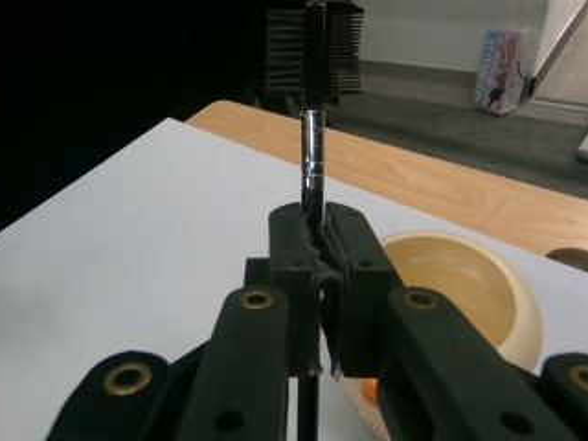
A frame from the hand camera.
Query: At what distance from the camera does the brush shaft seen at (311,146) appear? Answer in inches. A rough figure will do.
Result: Roughly 4 inches.
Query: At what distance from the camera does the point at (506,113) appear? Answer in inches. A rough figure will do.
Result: Roughly 58 inches.
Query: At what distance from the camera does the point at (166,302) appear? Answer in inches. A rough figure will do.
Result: Roughly 14 inches.
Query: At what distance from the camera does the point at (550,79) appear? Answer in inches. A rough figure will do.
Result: Roughly 61 inches.
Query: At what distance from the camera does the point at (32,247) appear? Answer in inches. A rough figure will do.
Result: Roughly 18 inches.
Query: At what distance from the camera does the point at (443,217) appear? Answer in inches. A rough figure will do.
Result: Roughly 15 inches.
